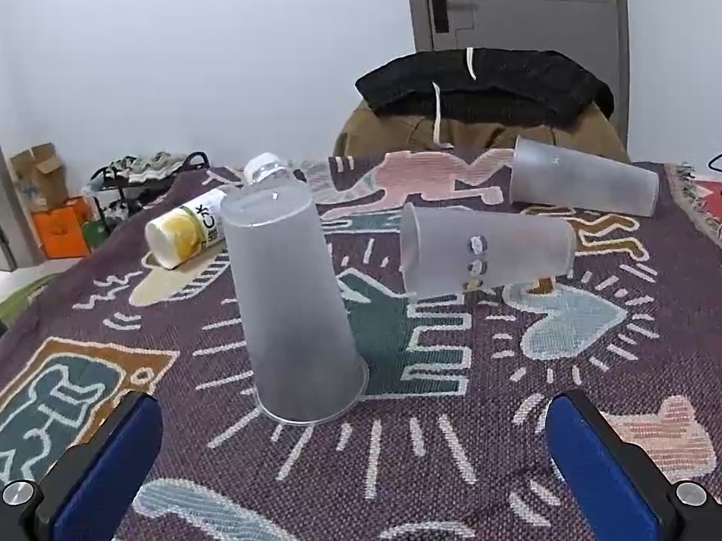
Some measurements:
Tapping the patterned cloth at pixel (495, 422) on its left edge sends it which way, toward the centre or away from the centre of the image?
Away from the centre.
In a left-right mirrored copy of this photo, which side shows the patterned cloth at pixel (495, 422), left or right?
Left.
